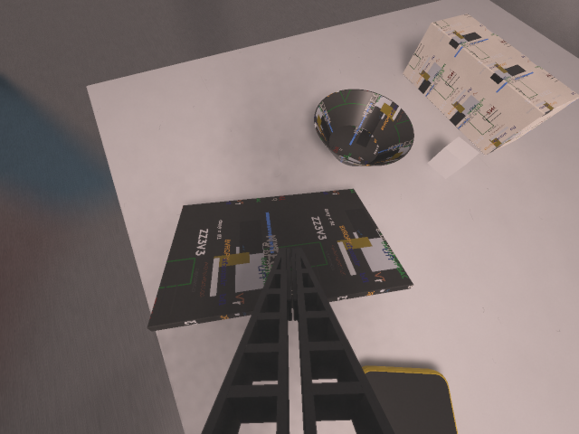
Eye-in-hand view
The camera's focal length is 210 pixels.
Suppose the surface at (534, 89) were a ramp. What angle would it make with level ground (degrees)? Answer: 0 deg.
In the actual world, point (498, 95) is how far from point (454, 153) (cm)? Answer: 8.3 cm.
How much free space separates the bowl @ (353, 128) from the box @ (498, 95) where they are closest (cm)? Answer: 9.8 cm.
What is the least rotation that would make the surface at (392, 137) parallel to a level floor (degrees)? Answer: 54 deg.
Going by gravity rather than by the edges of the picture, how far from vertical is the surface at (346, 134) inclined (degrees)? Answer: 90 deg.
